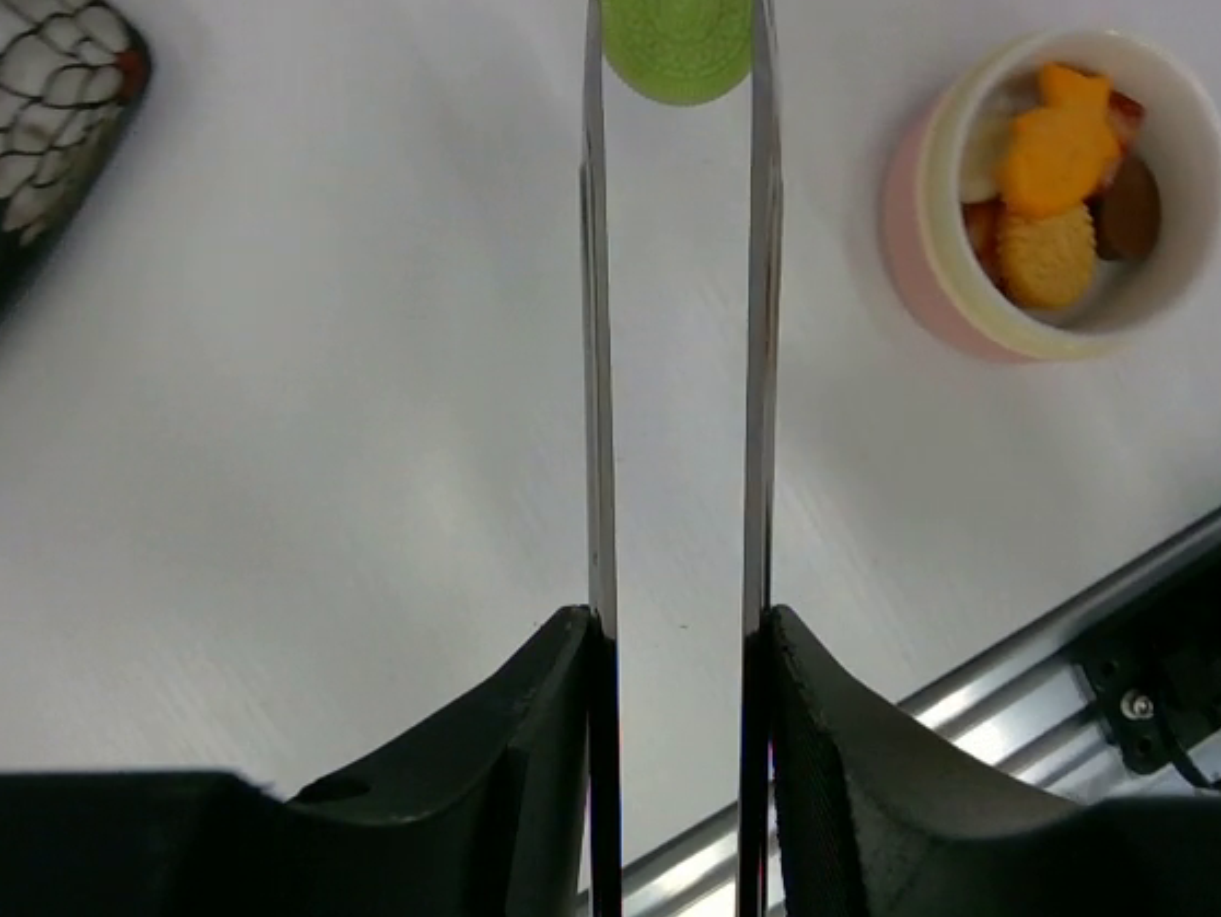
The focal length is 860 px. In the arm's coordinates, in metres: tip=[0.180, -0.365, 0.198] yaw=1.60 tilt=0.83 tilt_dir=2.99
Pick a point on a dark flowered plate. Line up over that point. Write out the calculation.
Dark flowered plate: pixel (53, 62)
Spot straight below the gripper: (589, 540)
Gap right in the picture ≈ -0.171 m
Gap up in the picture ≈ 0.158 m
Picture right, in the arm's axes = (cos(yaw), sin(yaw)) = (cos(1.60), sin(1.60)) = (-0.029, 1.000)
Picture up, in the arm's axes = (-sin(yaw), cos(yaw)) = (-1.000, -0.029)
Move = gap right · picture right + gap up · picture up = -0.171 · (-0.029, 1.000) + 0.158 · (-1.000, -0.029) = (-0.153, -0.176) m
Goal = tip + move = (0.180, -0.365) + (-0.153, -0.176) = (0.027, -0.541) m
Length of the move = √((-0.153)² + (-0.176)²) = 0.233 m
Already lined up (within 0.02 m)? 0.233 ≥ 0.02, so no
